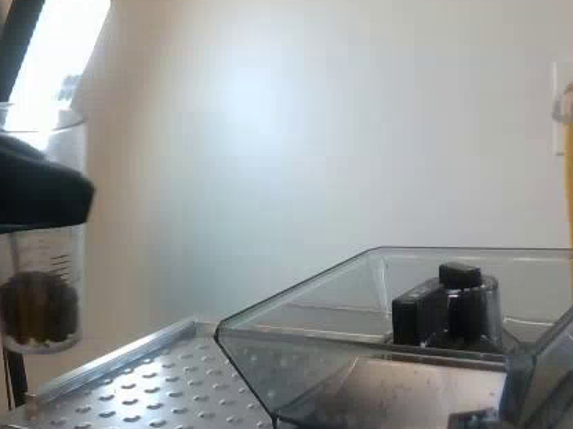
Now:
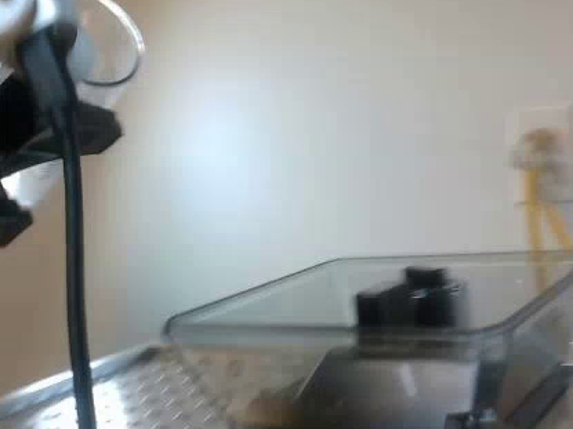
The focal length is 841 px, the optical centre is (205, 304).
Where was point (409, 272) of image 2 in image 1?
[445, 271]
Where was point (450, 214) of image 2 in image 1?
[489, 166]
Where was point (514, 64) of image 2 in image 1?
[558, 12]
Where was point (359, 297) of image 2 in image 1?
[395, 303]
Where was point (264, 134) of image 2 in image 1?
[301, 83]
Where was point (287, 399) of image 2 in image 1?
[325, 401]
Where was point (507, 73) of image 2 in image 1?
[550, 22]
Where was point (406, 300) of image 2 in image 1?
[441, 301]
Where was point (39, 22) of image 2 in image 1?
moved
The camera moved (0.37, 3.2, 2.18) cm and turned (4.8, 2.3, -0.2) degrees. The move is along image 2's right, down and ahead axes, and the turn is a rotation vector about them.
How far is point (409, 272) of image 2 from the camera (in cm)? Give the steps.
Same point in image 1: (445, 271)
Lens distortion: small
With the camera's turn undone = (445, 271) rotated by (-4.8, -2.3, 0.2) degrees = (409, 342)
Shift in y = 342 − 272 = 70 px
Pixels from centre = 342 − 304 = 38 px
Depth = (focal length × move down − pixels from centre × move ahead) ÷ shift = (841 × 3.2 − 38 × 2.18) ÷ 70 = (2691.2 − 82.84) ÷ 70 = 2608.36 ÷ 70 = 37.3 cm
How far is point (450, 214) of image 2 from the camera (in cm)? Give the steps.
Same point in image 1: (489, 166)
Lens distortion: small
With the camera's turn undone = (489, 166) rotated by (-4.8, -2.3, 0.2) degrees = (450, 240)
Shift in y = 240 − 214 = 26 px
Pixels from centre = 240 − 304 = -64 px
Depth = (focal length × move down − pixels from centre × move ahead) ÷ shift = (841 × 3.2 − (-64) × 2.18) ÷ 26 = (2691.2 − (-139.52)) ÷ 26 = 2830.72 ÷ 26 = 108.9 cm
